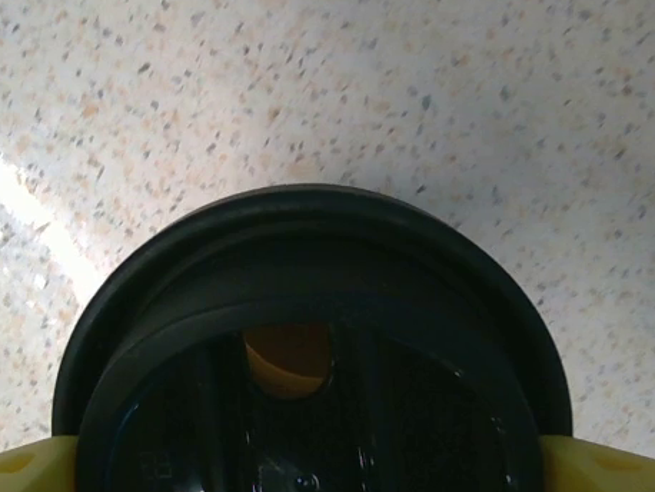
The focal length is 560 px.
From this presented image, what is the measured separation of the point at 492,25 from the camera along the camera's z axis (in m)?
0.188

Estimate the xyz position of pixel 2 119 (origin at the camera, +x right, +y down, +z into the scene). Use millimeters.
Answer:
(-115, -45, 191)

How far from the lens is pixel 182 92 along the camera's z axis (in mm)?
191

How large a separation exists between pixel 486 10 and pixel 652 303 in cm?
11.9

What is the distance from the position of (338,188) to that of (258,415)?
0.124ft

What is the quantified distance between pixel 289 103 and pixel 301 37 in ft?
0.072

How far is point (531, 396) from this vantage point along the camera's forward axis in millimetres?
93

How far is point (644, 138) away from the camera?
0.641ft

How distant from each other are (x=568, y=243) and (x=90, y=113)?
174 mm

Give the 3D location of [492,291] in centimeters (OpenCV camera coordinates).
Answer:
(2.6, 0.7, 9.0)

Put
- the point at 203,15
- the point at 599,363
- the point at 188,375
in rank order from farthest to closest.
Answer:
the point at 599,363, the point at 203,15, the point at 188,375

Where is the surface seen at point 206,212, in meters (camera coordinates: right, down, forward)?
(-0.019, -0.005, 0.087)

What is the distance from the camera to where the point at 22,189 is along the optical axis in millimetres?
195

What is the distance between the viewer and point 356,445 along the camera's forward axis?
84 millimetres

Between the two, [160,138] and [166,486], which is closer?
[166,486]

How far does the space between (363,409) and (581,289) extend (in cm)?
15.0

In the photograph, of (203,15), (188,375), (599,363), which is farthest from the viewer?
(599,363)

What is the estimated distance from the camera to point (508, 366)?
0.258 ft

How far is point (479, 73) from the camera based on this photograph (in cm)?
19.1

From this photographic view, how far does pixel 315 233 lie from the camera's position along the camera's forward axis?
87mm

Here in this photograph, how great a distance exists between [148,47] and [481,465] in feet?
0.550

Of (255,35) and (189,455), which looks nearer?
(189,455)

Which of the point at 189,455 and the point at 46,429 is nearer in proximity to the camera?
the point at 189,455
